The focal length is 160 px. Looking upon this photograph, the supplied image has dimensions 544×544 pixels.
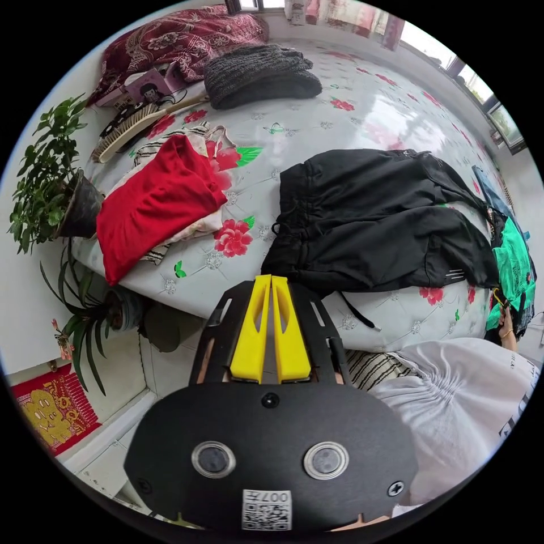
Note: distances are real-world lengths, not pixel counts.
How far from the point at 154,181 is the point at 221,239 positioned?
0.536 feet

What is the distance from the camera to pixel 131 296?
1.767 feet

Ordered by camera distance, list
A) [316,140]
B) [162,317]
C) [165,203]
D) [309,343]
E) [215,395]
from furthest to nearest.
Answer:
[162,317] > [316,140] > [165,203] > [309,343] > [215,395]

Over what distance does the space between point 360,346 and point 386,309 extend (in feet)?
0.258

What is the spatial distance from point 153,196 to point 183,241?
92 millimetres

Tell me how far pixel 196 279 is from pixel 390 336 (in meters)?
0.353

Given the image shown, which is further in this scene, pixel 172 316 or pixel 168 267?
pixel 172 316

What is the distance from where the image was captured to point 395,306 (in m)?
0.232

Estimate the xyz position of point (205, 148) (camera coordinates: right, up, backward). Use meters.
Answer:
(-0.131, 0.245, -0.231)

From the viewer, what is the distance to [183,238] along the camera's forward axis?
24.4 cm

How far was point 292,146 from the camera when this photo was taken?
24.4 cm

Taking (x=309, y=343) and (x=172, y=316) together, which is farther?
(x=172, y=316)

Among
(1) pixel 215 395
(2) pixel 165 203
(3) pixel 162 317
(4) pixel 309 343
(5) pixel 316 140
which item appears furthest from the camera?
(3) pixel 162 317

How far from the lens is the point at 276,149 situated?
244 mm

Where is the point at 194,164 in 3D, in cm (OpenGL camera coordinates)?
(-13.1, 18.5, -20.7)

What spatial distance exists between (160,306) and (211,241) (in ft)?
1.989

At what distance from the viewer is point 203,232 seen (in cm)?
23.9

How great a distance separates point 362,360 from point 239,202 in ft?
1.232

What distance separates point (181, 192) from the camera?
0.658 ft

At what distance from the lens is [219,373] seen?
5.8 cm

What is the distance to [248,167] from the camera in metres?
0.246

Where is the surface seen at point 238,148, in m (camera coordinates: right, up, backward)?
(-0.068, 0.246, -0.246)

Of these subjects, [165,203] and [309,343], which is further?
[165,203]
